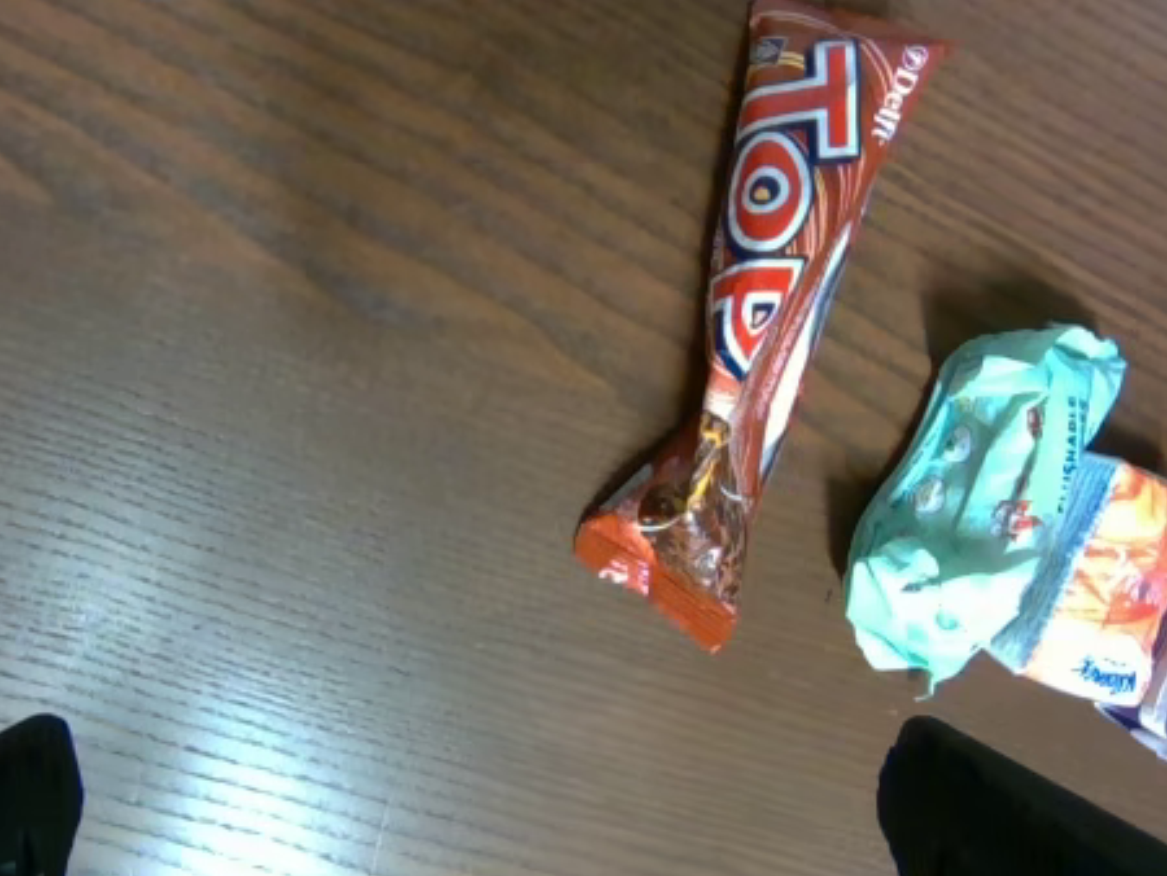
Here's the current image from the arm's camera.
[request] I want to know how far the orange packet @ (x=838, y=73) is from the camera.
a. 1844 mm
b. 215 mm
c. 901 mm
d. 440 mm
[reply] b
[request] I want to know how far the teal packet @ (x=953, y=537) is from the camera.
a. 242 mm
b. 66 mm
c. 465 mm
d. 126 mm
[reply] a
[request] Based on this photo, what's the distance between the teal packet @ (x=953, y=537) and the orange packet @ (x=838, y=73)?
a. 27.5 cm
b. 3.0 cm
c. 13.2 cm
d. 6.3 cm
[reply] c
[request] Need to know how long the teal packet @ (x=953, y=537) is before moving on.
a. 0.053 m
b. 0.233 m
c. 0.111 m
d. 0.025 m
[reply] c
